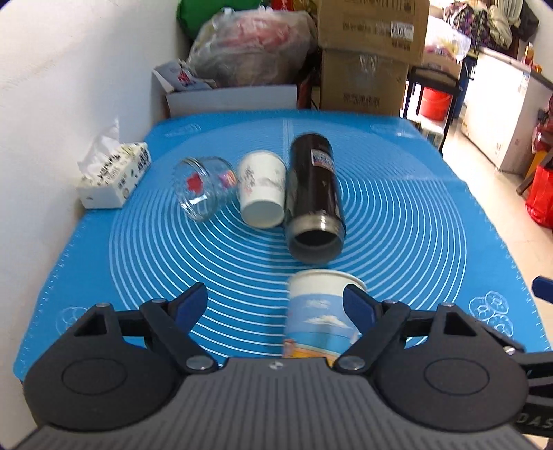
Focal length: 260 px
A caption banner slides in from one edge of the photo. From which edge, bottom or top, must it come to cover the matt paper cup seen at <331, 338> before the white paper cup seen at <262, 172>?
Bottom
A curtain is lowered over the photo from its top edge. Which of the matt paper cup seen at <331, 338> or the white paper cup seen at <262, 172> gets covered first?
The white paper cup
